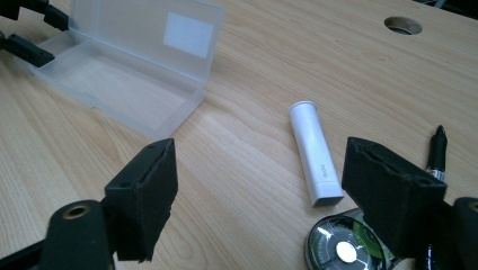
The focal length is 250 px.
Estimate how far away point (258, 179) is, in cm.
20.1
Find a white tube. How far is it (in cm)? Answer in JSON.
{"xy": [315, 158], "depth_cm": 18.9}
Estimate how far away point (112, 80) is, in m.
0.28
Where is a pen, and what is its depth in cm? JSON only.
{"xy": [436, 152], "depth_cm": 20.5}
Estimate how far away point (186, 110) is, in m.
0.24
